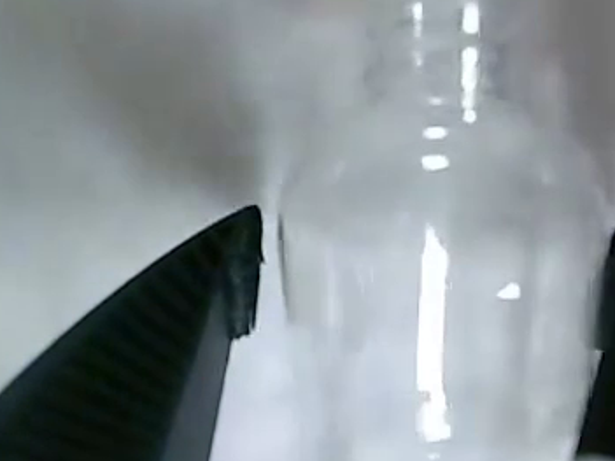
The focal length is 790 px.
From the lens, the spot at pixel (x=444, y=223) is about 14.3 centimetres away.
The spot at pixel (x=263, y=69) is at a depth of 14.2 centimetres.
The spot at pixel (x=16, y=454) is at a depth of 9.2 centimetres.
